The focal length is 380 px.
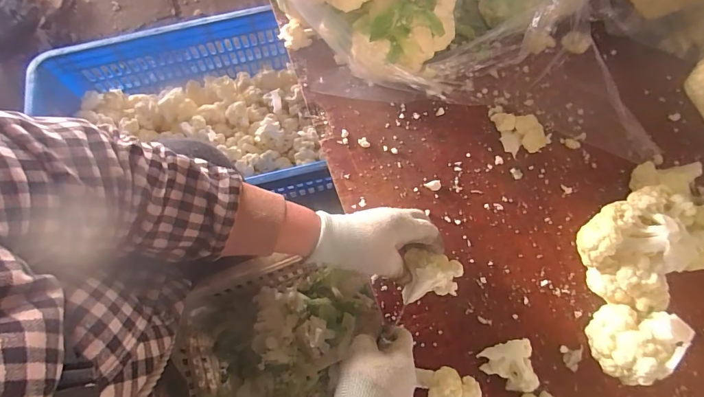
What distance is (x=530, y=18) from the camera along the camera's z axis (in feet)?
1.676

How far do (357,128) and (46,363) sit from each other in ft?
1.409

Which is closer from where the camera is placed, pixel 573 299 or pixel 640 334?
pixel 640 334

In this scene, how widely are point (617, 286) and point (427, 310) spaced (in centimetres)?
19.8

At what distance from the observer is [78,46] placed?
2.202 feet

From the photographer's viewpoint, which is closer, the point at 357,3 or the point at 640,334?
the point at 640,334

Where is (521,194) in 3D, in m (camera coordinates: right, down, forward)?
(0.222, -0.006, 0.502)

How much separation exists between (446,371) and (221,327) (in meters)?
0.421

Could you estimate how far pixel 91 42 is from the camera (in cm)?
67.6

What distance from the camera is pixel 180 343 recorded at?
0.548m

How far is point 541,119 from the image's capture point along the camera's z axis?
1.765 feet

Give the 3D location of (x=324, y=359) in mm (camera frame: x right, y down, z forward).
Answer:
(-38, 228, 545)

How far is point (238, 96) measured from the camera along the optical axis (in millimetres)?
798

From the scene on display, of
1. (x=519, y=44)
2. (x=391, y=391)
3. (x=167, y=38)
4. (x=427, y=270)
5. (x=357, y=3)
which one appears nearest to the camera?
(x=391, y=391)

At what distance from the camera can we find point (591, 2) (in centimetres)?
51.2

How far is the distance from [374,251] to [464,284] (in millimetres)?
145

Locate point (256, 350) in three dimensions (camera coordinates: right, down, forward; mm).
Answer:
(-134, 215, 543)

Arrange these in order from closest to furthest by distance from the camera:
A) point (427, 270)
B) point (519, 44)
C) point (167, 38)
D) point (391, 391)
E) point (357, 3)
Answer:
point (391, 391)
point (427, 270)
point (357, 3)
point (519, 44)
point (167, 38)

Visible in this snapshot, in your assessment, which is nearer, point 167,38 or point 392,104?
point 392,104

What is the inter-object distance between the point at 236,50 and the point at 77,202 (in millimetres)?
594

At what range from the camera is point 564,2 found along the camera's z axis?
51.9cm

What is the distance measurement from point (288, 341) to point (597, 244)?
0.404m

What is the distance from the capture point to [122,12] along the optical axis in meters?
1.119
